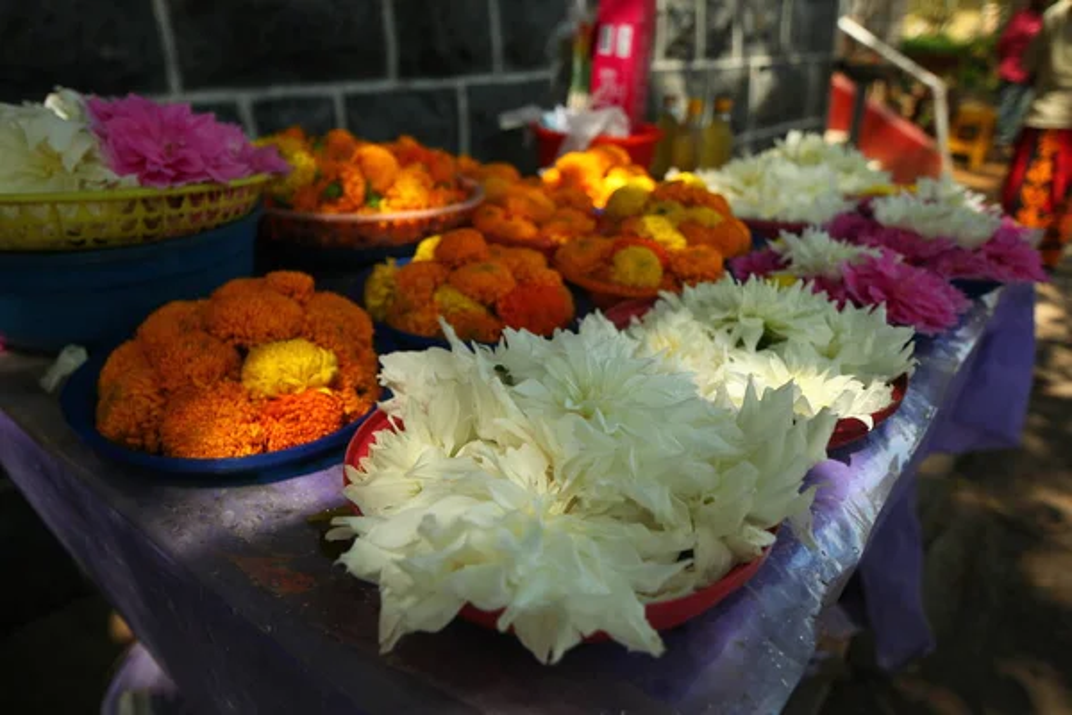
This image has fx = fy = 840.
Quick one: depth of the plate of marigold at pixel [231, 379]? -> about 25.1 inches
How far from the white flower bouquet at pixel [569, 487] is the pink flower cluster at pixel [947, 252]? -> about 27.4 inches
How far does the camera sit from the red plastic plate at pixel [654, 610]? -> about 17.4 inches
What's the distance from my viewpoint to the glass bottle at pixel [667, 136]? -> about 59.2 inches
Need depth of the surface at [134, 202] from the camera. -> about 27.8 inches
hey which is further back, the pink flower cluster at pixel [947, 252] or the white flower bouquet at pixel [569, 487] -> the pink flower cluster
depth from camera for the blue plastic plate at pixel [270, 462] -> about 23.5 inches
